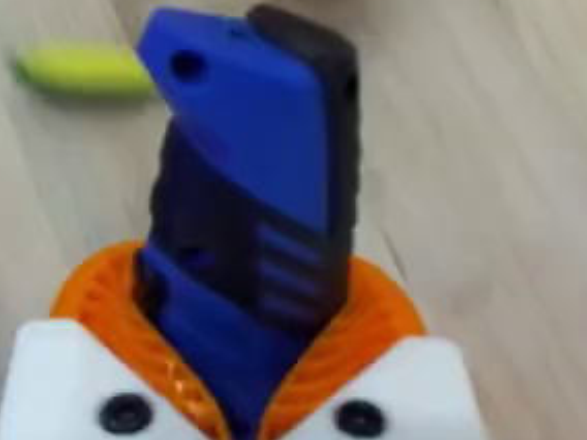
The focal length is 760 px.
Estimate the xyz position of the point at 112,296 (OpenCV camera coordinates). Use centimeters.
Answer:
(-3.9, 1.7, 16.1)

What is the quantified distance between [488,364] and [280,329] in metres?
0.307

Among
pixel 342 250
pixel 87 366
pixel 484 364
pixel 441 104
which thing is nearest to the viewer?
pixel 87 366

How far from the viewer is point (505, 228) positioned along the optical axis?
1.537ft

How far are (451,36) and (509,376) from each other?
0.219 metres

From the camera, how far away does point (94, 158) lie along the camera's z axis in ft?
1.550

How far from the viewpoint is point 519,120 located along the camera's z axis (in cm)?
48.8

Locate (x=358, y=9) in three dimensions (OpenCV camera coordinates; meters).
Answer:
(0.042, -0.141, 0.509)

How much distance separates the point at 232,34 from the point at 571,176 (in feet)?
1.212

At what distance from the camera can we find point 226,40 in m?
0.154

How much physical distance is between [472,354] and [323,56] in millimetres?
327

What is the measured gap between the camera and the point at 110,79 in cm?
45.9

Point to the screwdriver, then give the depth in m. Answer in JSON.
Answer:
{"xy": [246, 162], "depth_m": 0.160}

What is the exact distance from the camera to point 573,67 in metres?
0.500

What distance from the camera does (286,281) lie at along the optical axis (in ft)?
0.544

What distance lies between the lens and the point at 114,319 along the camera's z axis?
15.5 cm

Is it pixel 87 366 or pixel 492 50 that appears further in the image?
pixel 492 50
